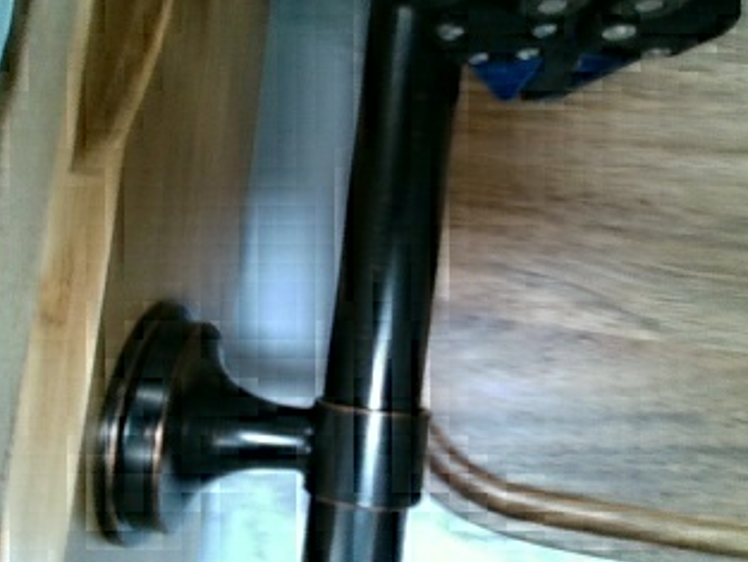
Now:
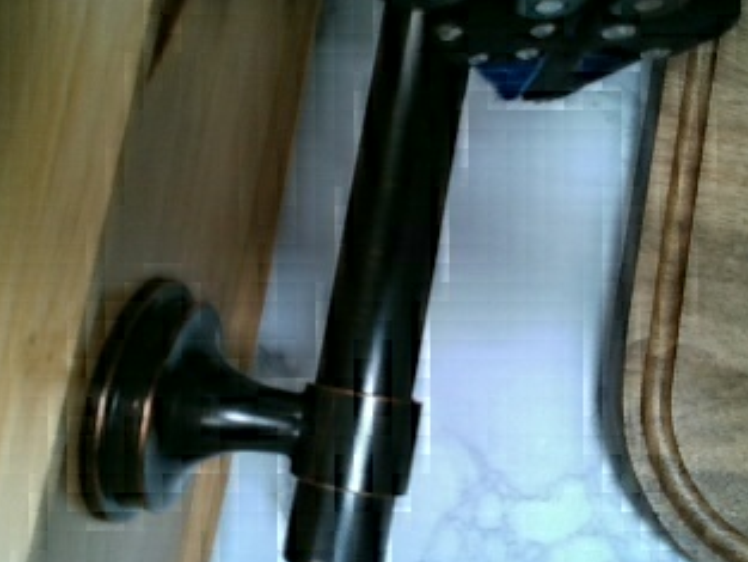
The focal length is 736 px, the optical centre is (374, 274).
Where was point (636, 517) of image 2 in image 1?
hidden
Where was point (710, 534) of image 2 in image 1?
[445, 469]
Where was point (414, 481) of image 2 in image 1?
hidden
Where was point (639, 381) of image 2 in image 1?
hidden
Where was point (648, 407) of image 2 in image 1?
hidden
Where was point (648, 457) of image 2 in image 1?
hidden
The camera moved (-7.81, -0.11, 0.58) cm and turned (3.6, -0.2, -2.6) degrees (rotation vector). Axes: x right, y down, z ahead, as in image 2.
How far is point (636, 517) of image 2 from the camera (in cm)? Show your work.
Same point in image 1: hidden, so can't triangulate
Estimated depth: about 22.7 cm
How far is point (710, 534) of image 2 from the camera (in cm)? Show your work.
Same point in image 1: (445, 469)
Lens distortion: small
With the camera's turn undone = (445, 469) rotated by (-3.6, 0.2, 2.6) degrees = (439, 523)
Shift in x = 439 - 710 = -271 px
Pixels from centre = 439 - 374 = 65 px
Depth = (focal length * move right - pixels from centre * move ahead) / shift = (736 * (-7.81) - 65 * 0.58) / (-271) = (-5748.16 - 37.7) / (-271) = -5785.86 / (-271) = 21.4 cm
